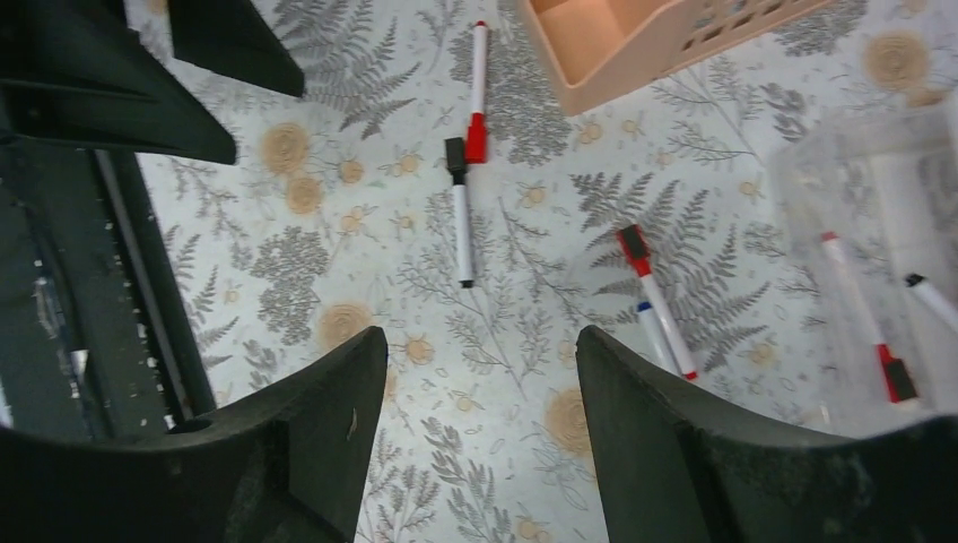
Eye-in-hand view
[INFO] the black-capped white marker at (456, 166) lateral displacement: left 1.8 centimetres
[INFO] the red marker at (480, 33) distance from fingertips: 27.6 centimetres
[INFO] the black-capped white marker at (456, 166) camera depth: 33.5 centimetres
